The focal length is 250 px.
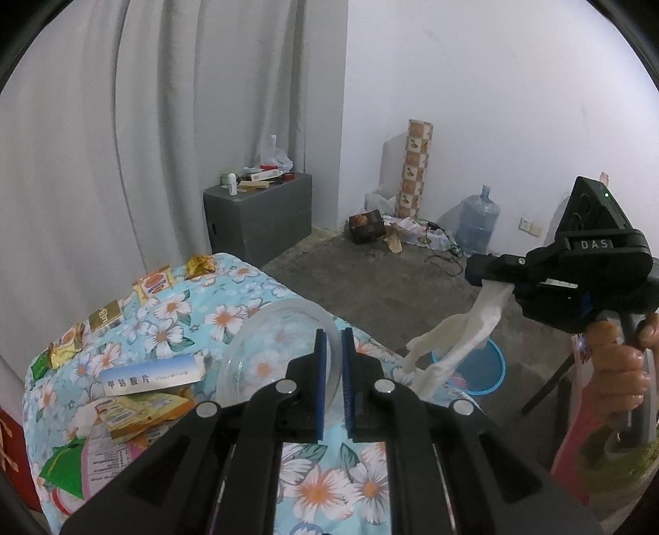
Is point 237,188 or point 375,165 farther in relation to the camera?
point 375,165

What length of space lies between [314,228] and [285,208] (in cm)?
39.7

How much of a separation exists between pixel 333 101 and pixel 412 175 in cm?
69.8

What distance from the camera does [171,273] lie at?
439 millimetres

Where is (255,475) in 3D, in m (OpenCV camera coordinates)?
(-0.016, 0.044, 0.041)

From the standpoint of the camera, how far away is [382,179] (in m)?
1.854

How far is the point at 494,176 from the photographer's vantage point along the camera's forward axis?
1.307 meters

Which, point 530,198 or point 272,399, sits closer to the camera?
point 272,399

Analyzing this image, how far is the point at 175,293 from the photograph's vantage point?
15.07 inches

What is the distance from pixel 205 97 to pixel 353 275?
117.7 cm

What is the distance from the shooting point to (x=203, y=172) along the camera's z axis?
111.2 cm

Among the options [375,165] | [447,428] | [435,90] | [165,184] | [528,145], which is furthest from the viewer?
[375,165]

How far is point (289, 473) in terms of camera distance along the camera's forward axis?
0.607 feet

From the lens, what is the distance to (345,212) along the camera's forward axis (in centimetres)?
165.0

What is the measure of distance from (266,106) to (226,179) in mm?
518

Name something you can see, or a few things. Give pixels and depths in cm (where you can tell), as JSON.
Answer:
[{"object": "grey cabinet", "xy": [259, 222], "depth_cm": 118.6}, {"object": "white-blue box", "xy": [152, 376], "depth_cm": 21.9}, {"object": "tissue", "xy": [457, 341]}, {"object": "bag", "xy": [280, 159], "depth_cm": 139.2}, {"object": "blue bin", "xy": [482, 366], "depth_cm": 68.2}, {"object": "floral table", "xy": [255, 288], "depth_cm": 41.9}]

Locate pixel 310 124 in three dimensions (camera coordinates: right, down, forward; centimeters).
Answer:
(-10.6, -92.6, 136.4)

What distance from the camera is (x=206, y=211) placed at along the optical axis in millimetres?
1198
